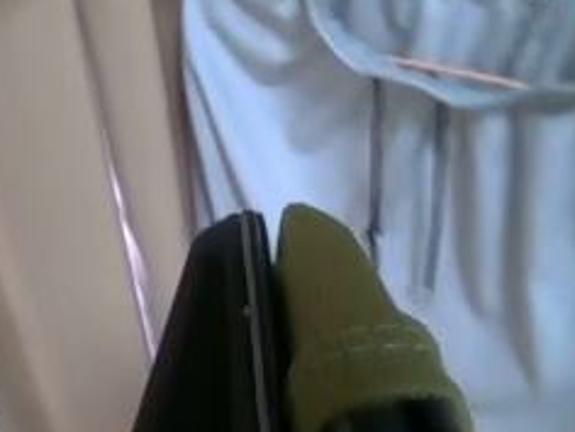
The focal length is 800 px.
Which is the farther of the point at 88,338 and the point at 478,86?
the point at 88,338

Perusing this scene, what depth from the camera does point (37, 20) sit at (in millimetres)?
538

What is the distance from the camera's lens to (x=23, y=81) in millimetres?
563

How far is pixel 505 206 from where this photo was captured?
1.741 ft

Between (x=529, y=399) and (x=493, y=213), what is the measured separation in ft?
0.490

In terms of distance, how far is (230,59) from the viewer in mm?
578

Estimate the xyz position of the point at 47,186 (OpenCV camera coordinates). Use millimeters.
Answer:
(-193, -24, 617)

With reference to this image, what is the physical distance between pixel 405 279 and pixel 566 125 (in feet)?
0.590

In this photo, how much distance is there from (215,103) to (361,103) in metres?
0.111

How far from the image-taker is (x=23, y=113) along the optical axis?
57.8 cm

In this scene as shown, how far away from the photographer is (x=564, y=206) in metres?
0.503

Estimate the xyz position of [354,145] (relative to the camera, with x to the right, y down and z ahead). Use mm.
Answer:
(46, -51, 582)

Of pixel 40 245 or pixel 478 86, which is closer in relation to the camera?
pixel 478 86

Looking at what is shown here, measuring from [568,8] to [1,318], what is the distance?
1.694 feet

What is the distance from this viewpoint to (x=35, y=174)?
2.001ft

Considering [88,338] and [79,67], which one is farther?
[88,338]

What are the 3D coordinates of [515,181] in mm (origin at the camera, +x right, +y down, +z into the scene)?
(143, -21, 519)

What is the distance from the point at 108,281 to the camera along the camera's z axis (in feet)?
2.239

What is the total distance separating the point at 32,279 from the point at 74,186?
0.355 ft

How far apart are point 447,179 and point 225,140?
17.0 centimetres

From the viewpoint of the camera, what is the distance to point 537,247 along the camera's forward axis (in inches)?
20.67
